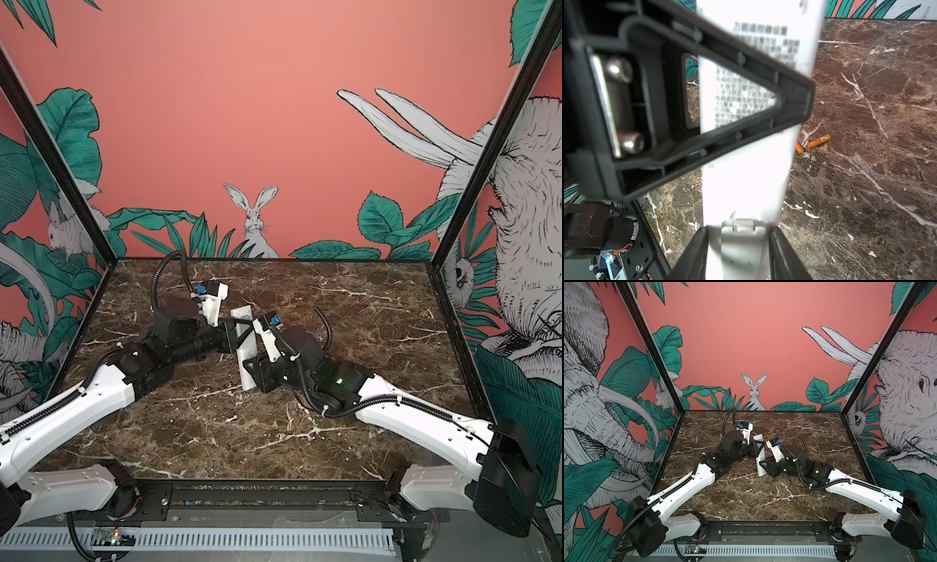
Measured from the camera, is the point at (839,268) farther than the point at (740,114)?
a. Yes
b. No
a
In this photo, does the remote control at (748,181) lie less than 13 centimetres from the point the shot was taken from?
a. No
b. Yes
b
If I'm looking through this camera, how far away is the point at (916,82)?
a. 49.9 centimetres
b. 32.3 centimetres
c. 20.9 centimetres
b
Give me the depth of the point at (799,253).
a. 9.7 centimetres
b. 6.0 centimetres
c. 15.7 centimetres
d. 25.3 centimetres
d
The point at (719,101) — depth?
a. 3.3 centimetres
b. 9.4 centimetres
c. 4.7 centimetres
d. 6.6 centimetres
d
Is the gap between the camera and the point at (907,124) smaller than 50 centimetres?
a. No
b. Yes
b
I need to know: is the point at (565,216) over 50 centimetres from the camera?
a. No
b. Yes
a
